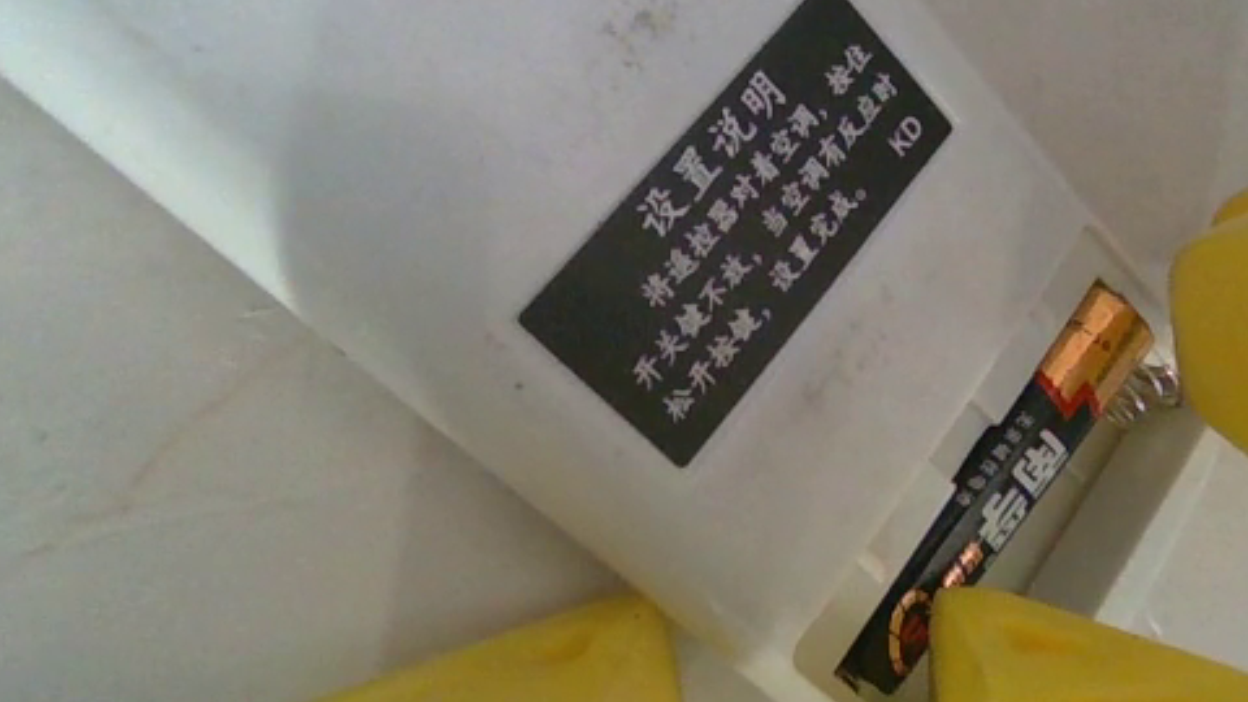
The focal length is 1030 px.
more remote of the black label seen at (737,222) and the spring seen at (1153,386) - the spring
